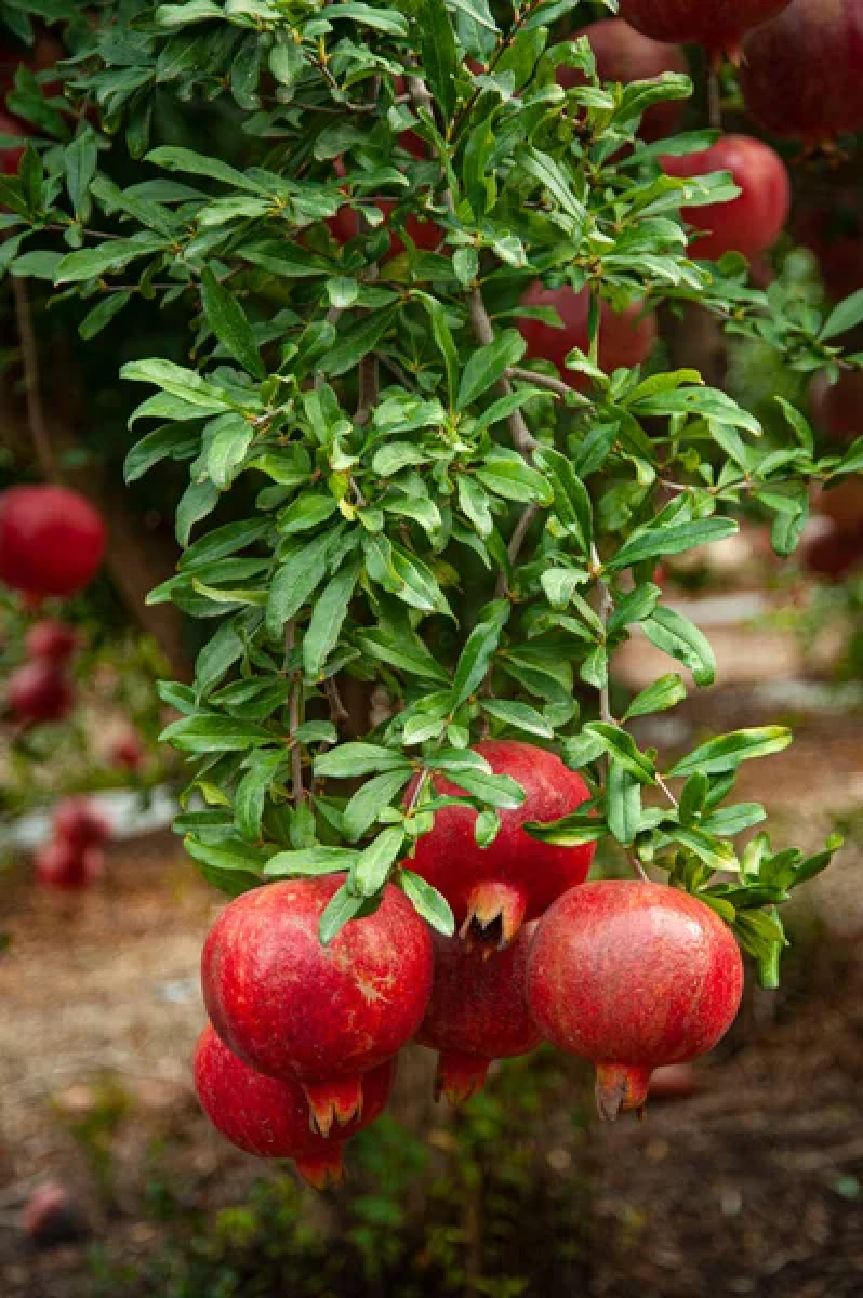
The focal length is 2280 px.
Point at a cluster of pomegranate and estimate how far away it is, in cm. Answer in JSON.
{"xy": [455, 987], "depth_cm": 96.5}
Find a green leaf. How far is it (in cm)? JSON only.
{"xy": [734, 749], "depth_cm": 93.1}
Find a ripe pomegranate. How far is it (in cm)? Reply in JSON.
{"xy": [316, 989], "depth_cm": 88.4}
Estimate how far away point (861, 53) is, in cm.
123.0
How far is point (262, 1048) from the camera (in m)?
0.895
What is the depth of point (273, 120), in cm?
101.4
